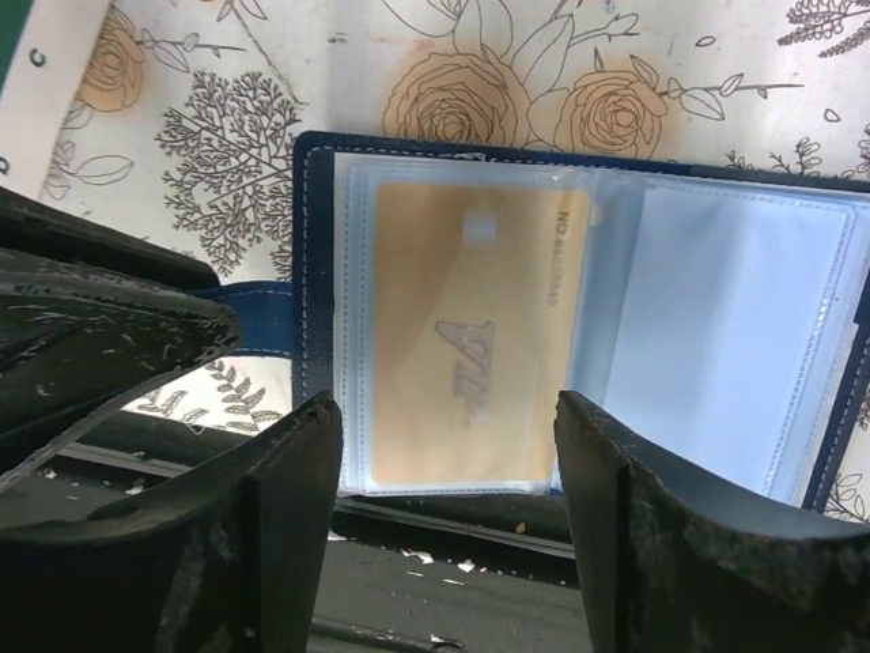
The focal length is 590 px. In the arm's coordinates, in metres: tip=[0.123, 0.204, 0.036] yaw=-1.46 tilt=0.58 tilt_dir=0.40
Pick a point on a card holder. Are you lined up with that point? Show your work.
Card holder: at (515, 275)
Going straight down, the gripper lands at: (458, 384)
Error right in the picture ~ 0.015 m
Error up in the picture ~ 0.030 m
Picture right, in the arm's axes = (cos(yaw), sin(yaw)) = (cos(-1.46), sin(-1.46)) = (0.111, -0.994)
Picture up, in the arm's axes = (-sin(yaw), cos(yaw)) = (0.994, 0.111)
Move = error right * picture right + error up * picture up = 0.015 * (0.111, -0.994) + 0.030 * (0.994, 0.111) = (0.031, -0.012) m
Target = tip + move = (0.123, 0.204) + (0.031, -0.012) = (0.154, 0.192) m
Distance to move = sqrt(0.031**2 + (-0.012)**2) = 0.033 m
Lined up (within 0.02 m)? 0.033 >= 0.02, so no
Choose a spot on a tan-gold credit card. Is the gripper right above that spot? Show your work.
Tan-gold credit card: at (480, 245)
Going straight down, the gripper lands at: (458, 384)
Error right in the picture ~ 0.006 m
Error up in the picture ~ 0.039 m
Picture right, in the arm's axes = (cos(yaw), sin(yaw)) = (cos(-1.46), sin(-1.46)) = (0.111, -0.994)
Picture up, in the arm's axes = (-sin(yaw), cos(yaw)) = (0.994, 0.111)
Move = error right * picture right + error up * picture up = 0.006 * (0.111, -0.994) + 0.039 * (0.994, 0.111) = (0.039, -0.002) m
Target = tip + move = (0.123, 0.204) + (0.039, -0.002) = (0.162, 0.202) m
Distance to move = sqrt(0.039**2 + (-0.002)**2) = 0.039 m
Lined up (within 0.02 m)? 0.039 >= 0.02, so no
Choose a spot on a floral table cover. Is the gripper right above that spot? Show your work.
Floral table cover: at (859, 89)
Going straight down, the gripper lands at: (458, 384)
Error right in the picture ~ 0.095 m
Error up in the picture ~ 0.075 m
Picture right, in the arm's axes = (cos(yaw), sin(yaw)) = (cos(-1.46), sin(-1.46)) = (0.111, -0.994)
Picture up, in the arm's axes = (-sin(yaw), cos(yaw)) = (0.994, 0.111)
Move = error right * picture right + error up * picture up = 0.095 * (0.111, -0.994) + 0.075 * (0.994, 0.111) = (0.085, -0.086) m
Target = tip + move = (0.123, 0.204) + (0.085, -0.086) = (0.208, 0.118) m
Distance to move = sqrt(0.085**2 + (-0.086)**2) = 0.121 m
Lined up (within 0.02 m)? 0.121 >= 0.02, so no
